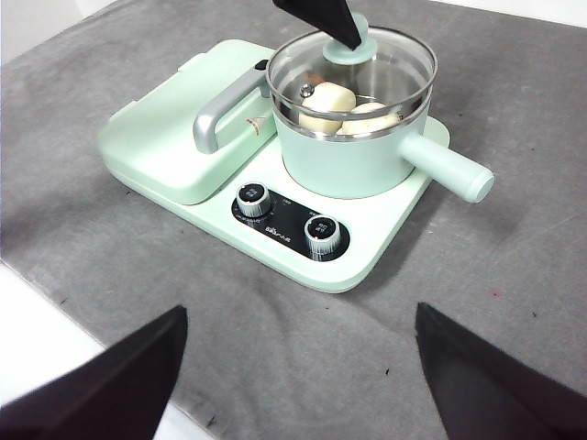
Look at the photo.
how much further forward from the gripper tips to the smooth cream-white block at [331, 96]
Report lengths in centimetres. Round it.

approx. 29 cm

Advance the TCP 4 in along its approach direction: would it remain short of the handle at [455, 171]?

yes

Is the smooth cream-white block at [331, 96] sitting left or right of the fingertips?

right

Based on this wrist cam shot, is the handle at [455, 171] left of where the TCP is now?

no

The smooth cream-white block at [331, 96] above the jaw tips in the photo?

yes

